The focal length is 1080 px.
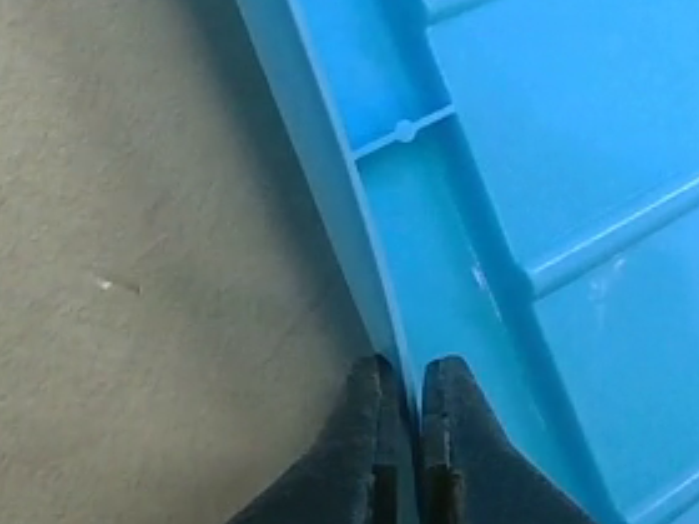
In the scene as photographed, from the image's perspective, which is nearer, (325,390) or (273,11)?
(273,11)

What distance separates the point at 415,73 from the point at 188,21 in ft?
0.11

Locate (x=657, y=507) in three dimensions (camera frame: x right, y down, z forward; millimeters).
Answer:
(49, 39, 167)

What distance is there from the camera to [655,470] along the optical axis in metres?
0.17

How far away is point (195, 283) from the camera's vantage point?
6.11 inches

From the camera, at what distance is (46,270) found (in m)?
0.15

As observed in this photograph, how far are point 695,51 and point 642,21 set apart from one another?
0.01 metres

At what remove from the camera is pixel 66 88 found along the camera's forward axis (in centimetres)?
15.1

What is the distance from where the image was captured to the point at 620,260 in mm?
167

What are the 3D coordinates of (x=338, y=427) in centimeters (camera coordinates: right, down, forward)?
(-0.1, 1.7, 11.4)

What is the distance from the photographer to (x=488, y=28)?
15.9cm

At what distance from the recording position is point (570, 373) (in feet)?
0.53

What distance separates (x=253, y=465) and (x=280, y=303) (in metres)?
0.02

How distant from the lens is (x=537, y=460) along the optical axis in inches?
6.32

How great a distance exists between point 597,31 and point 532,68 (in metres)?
0.01

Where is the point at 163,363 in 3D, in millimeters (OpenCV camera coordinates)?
(-25, 14, 151)

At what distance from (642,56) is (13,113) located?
0.10 metres

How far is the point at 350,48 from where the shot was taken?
0.492 feet

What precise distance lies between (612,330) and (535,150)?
0.100ft
